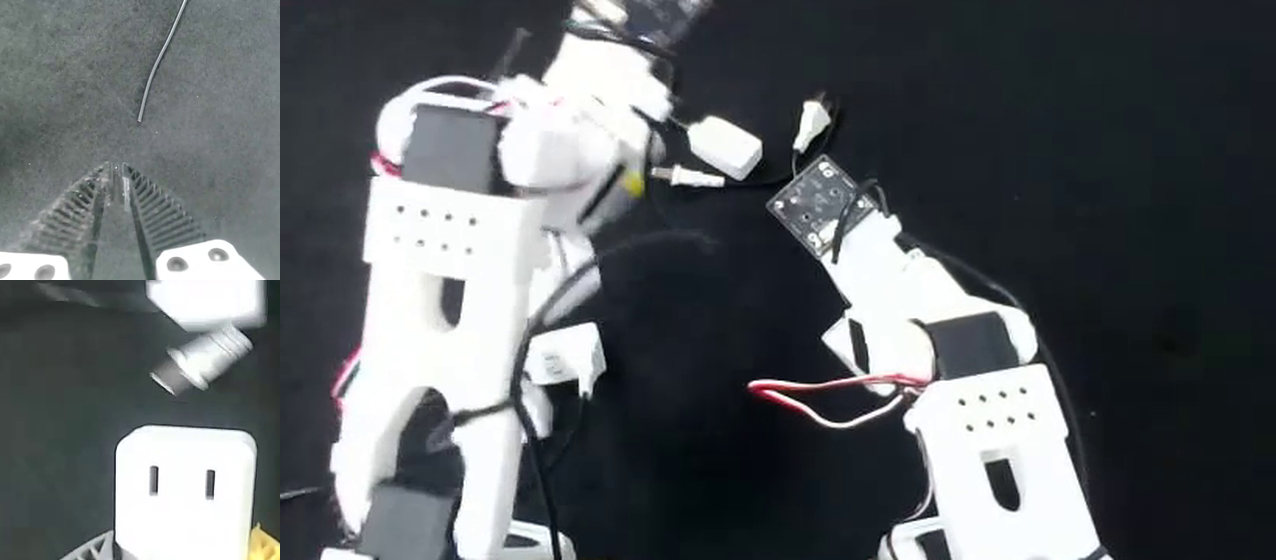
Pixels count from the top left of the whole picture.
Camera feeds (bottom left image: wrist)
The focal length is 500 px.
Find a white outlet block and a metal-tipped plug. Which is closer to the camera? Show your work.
White outlet block: at (183, 508), depth: about 12.2 cm
Metal-tipped plug: at (203, 359), depth: about 29.3 cm
Depths: 12.2 < 29.3
Answer: white outlet block
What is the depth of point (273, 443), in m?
0.28
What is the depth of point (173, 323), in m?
0.30
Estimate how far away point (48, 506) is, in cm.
31.6
